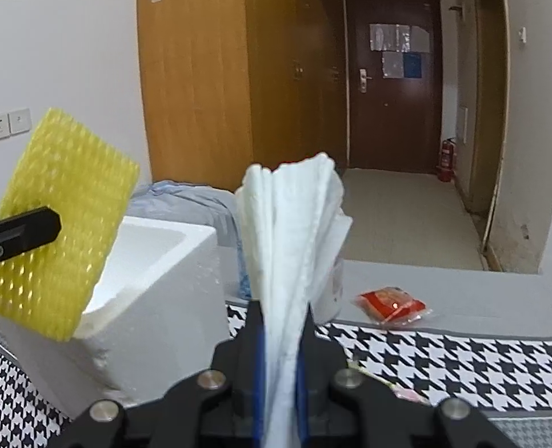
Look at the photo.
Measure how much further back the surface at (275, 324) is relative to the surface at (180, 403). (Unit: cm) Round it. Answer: About 3 centimeters.
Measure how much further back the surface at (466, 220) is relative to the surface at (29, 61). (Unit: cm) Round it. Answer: About 152 centimeters.
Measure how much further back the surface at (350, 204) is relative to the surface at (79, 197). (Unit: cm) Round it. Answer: About 272 centimeters.
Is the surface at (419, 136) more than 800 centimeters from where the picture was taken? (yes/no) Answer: No.
